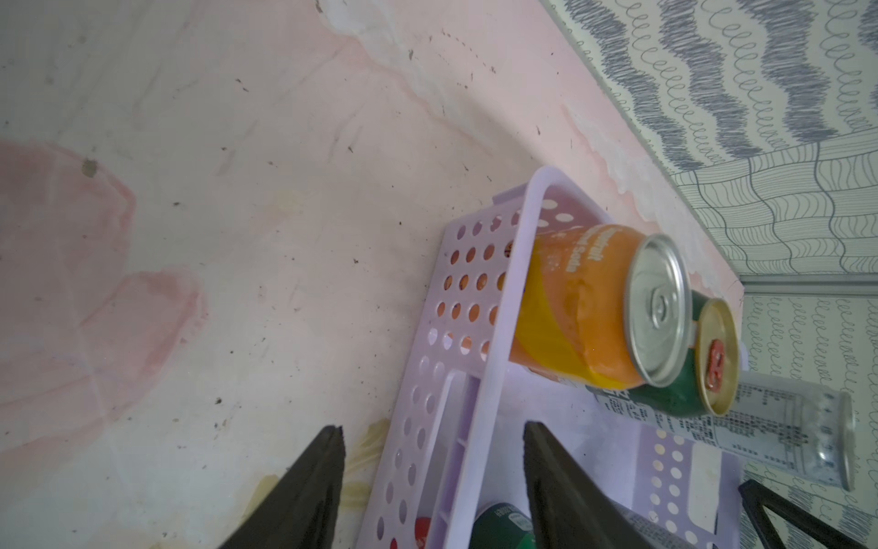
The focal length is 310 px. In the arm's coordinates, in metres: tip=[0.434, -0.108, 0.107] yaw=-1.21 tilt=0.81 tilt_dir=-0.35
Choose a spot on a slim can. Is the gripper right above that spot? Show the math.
Slim can: at (788, 424)
Going straight down, the gripper lands at: (342, 384)
Error right in the image ≈ 0.239 m
Error up in the image ≈ -0.032 m
Image right, in the arm's axes = (cos(yaw), sin(yaw)) = (cos(-1.21), sin(-1.21)) = (0.353, -0.936)
Image up, in the arm's axes = (-sin(yaw), cos(yaw)) = (0.936, 0.353)
Move = error right × image right + error up × image up = 0.239 × (0.353, -0.936) + (-0.032) × (0.936, 0.353) = (0.054, -0.235) m
Target = tip + move = (0.434, -0.108) + (0.054, -0.235) = (0.488, -0.343) m
Distance to move = √(0.054² + (-0.235)²) = 0.241 m
Lined up (within 0.02 m)? 0.241 ≥ 0.02, so no
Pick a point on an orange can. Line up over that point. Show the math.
Orange can: at (602, 330)
Going straight down, the gripper lands at: (342, 384)
Error right in the image ≈ 0.056 m
Error up in the image ≈ 0.030 m
Image right, in the arm's axes = (cos(yaw), sin(yaw)) = (cos(-1.21), sin(-1.21)) = (0.353, -0.936)
Image up, in the arm's axes = (-sin(yaw), cos(yaw)) = (0.936, 0.353)
Move = error right × image right + error up × image up = 0.056 × (0.353, -0.936) + 0.030 × (0.936, 0.353) = (0.048, -0.042) m
Target = tip + move = (0.434, -0.108) + (0.048, -0.042) = (0.482, -0.150) m
Distance to move = √(0.048² + (-0.042)²) = 0.064 m
Lined up to begin with (within 0.02 m)? 0.064 ≥ 0.02, so no
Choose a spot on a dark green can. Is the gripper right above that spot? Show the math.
Dark green can: at (501, 529)
Going straight down, the gripper lands at: (342, 384)
Error right in the image ≈ 0.098 m
Error up in the image ≈ -0.094 m
Image right, in the arm's axes = (cos(yaw), sin(yaw)) = (cos(-1.21), sin(-1.21)) = (0.353, -0.936)
Image up, in the arm's axes = (-sin(yaw), cos(yaw)) = (0.936, 0.353)
Move = error right × image right + error up × image up = 0.098 × (0.353, -0.936) + (-0.094) × (0.936, 0.353) = (-0.053, -0.125) m
Target = tip + move = (0.434, -0.108) + (-0.053, -0.125) = (0.381, -0.233) m
Distance to move = √((-0.053)² + (-0.125)²) = 0.136 m
Lined up (within 0.02 m)? 0.136 ≥ 0.02, so no
